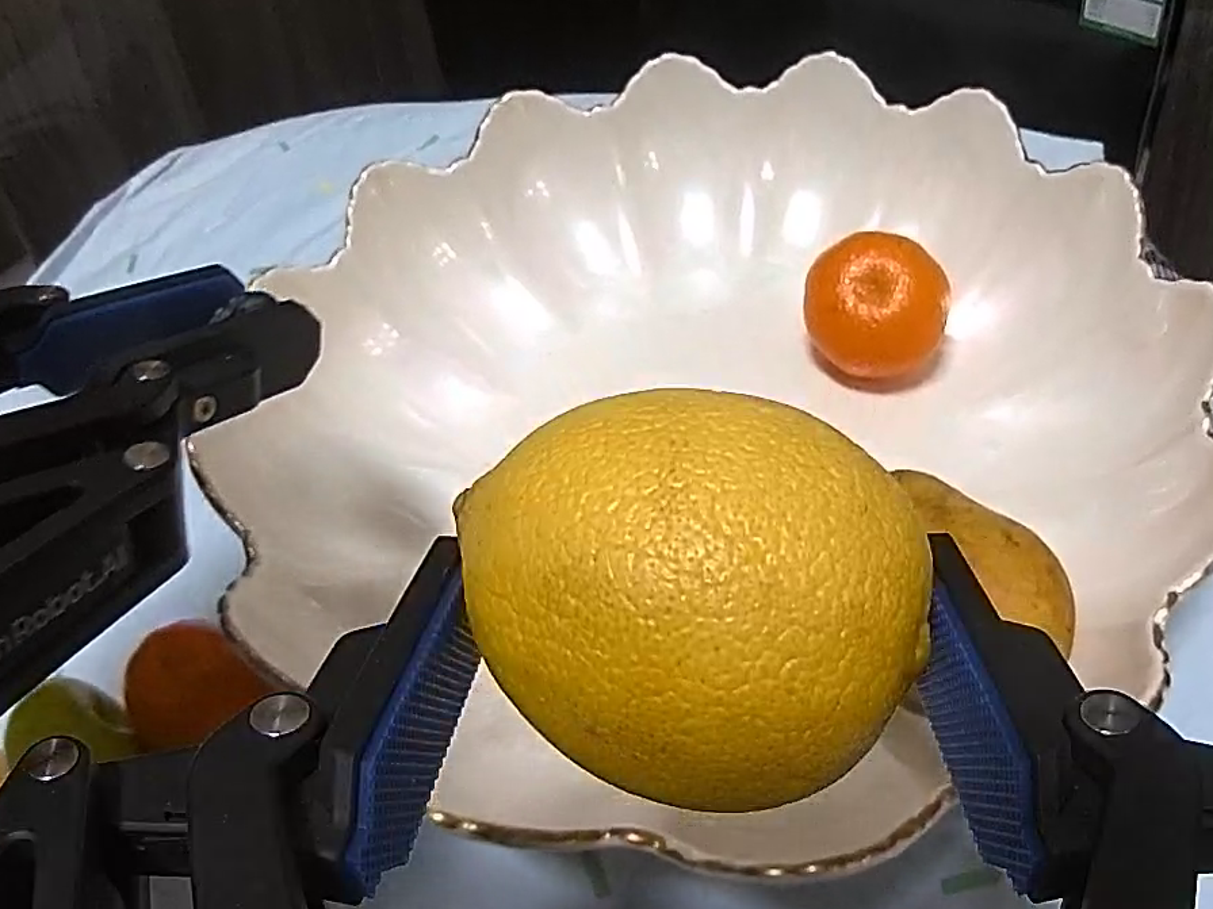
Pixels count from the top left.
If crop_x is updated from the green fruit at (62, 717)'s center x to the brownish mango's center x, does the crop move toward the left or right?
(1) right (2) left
(1) right
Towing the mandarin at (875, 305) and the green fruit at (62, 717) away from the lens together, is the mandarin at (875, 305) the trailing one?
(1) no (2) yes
(1) no
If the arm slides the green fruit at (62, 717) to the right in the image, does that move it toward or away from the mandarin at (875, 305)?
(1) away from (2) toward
(2) toward
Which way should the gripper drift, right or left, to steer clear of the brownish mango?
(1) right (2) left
(2) left
